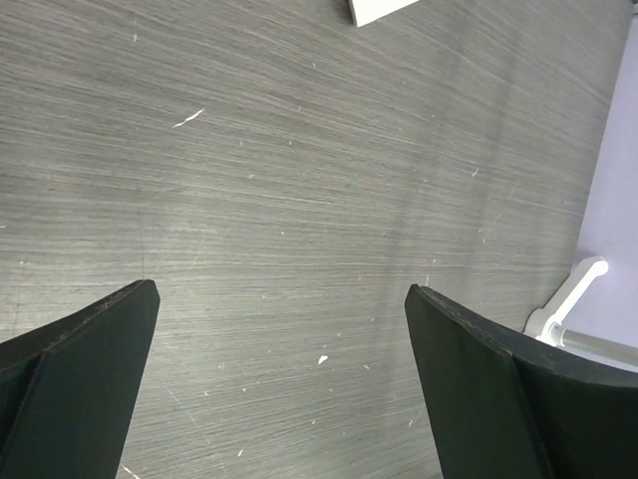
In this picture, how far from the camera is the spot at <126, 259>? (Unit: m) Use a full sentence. Measured from the camera, the spot at <126, 259> is 0.266 m away.
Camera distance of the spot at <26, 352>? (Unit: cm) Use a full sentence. The spot at <26, 352> appears at a camera distance of 8.0 cm.
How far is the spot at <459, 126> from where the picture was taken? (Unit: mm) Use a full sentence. The range from the camera to the spot at <459, 126> is 460 mm.
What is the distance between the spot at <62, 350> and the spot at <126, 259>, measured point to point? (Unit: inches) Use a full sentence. A straight line from the spot at <62, 350> to the spot at <126, 259> would be 7.7 in long.
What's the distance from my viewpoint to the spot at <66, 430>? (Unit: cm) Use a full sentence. The spot at <66, 430> is at a depth of 8.5 cm.
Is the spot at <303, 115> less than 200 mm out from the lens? no
